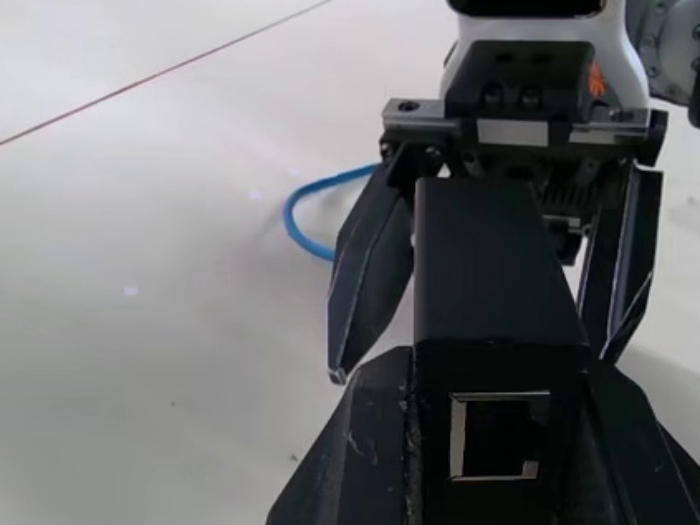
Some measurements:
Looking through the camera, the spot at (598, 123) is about 153 mm away.
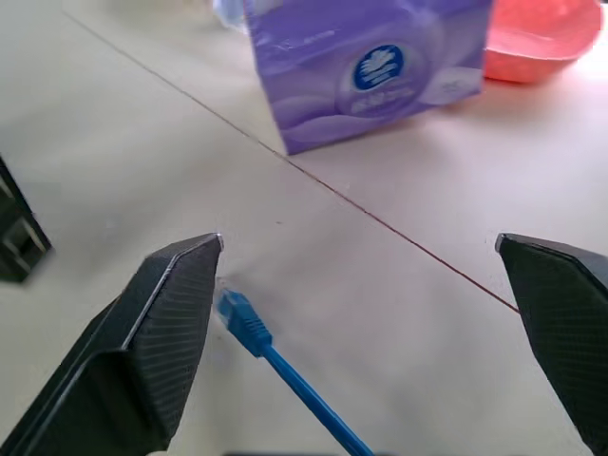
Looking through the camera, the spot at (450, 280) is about 156 mm away.
